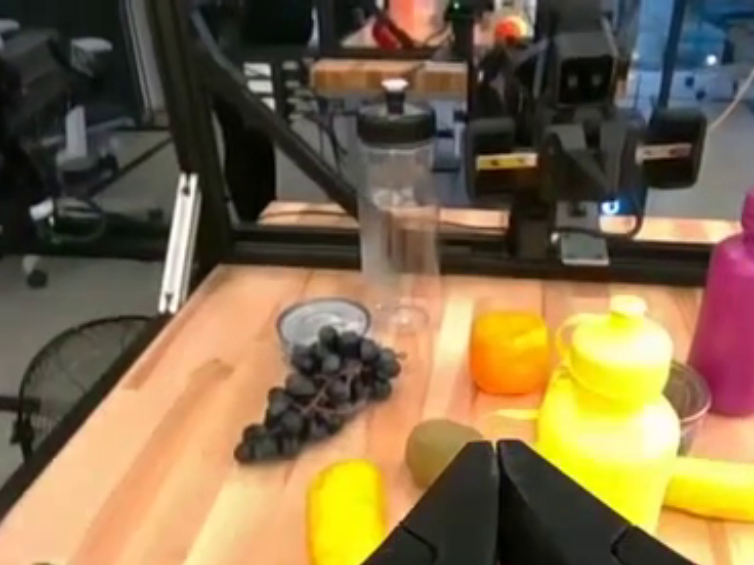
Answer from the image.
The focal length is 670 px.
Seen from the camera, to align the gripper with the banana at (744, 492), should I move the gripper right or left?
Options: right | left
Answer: right
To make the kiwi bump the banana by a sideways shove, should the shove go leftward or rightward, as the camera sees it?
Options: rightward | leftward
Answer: rightward
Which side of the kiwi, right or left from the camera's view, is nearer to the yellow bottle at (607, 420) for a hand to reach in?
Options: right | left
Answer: right
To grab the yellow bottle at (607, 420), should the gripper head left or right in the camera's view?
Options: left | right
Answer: right
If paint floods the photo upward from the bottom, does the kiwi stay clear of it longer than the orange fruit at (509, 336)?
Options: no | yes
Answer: no
